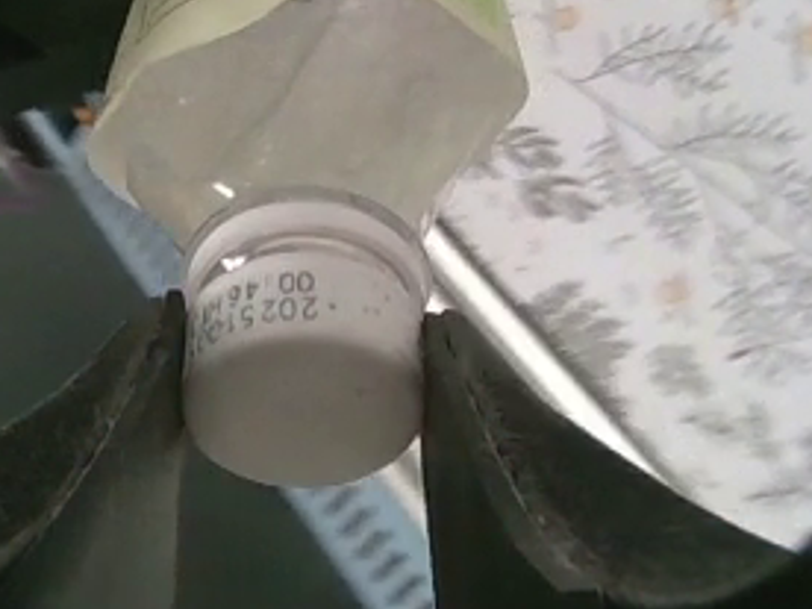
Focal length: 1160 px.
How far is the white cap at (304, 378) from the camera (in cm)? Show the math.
Actual span ≈ 3.5 cm
Opposite edges: (302, 486), (309, 198)
Span in pixels = √((309 − 302)² + (486 − 198)²) = 288 px
Distance = focal length × actual span / span in pixels = 1160 × 3.5 / 288 = 14.1 cm
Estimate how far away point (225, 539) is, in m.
0.511
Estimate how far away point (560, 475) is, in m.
0.088
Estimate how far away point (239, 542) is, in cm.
50.5
